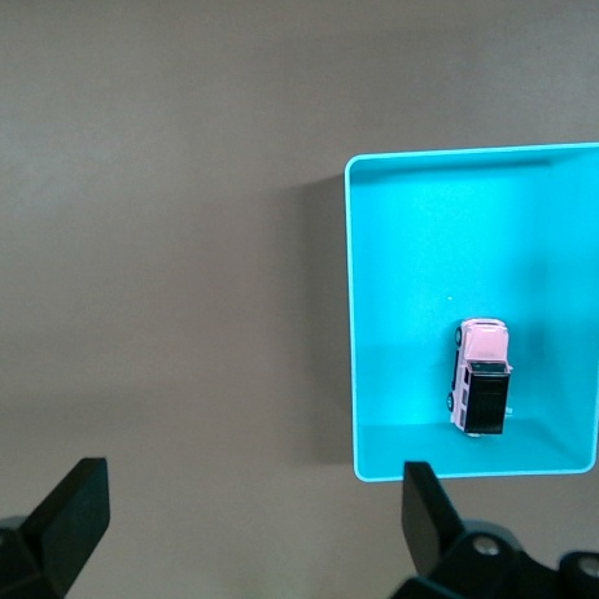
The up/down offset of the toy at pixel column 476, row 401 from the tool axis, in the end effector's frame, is 4.2 inches down.
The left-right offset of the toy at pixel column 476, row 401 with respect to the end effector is 8.4 inches to the right.
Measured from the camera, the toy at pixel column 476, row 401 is 21.5 inches away.
